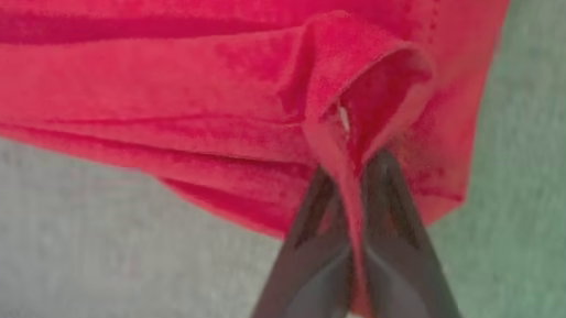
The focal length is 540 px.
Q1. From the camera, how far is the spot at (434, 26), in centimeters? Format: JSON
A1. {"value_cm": 9.0}

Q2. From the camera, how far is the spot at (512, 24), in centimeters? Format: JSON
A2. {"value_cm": 8.8}

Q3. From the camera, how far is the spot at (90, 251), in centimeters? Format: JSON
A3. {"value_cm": 15.2}

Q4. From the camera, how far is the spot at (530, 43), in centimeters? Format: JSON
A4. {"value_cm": 8.9}

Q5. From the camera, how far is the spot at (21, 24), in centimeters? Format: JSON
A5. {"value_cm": 12.3}

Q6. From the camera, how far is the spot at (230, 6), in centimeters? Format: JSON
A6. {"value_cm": 10.3}

